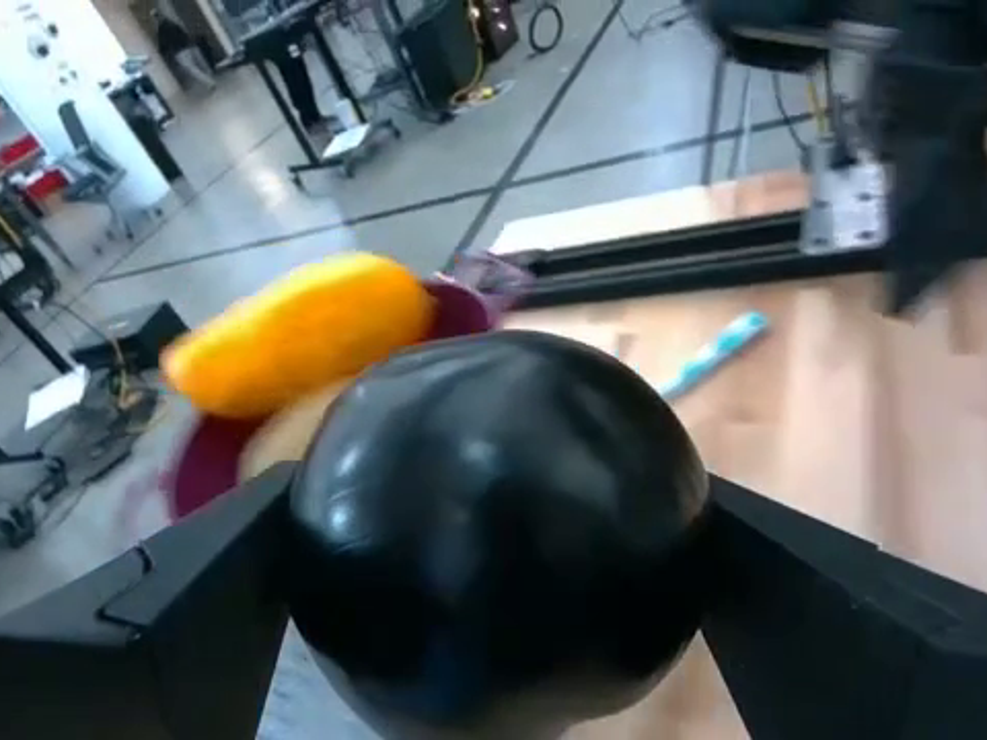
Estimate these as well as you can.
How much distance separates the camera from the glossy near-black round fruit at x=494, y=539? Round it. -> 3 in
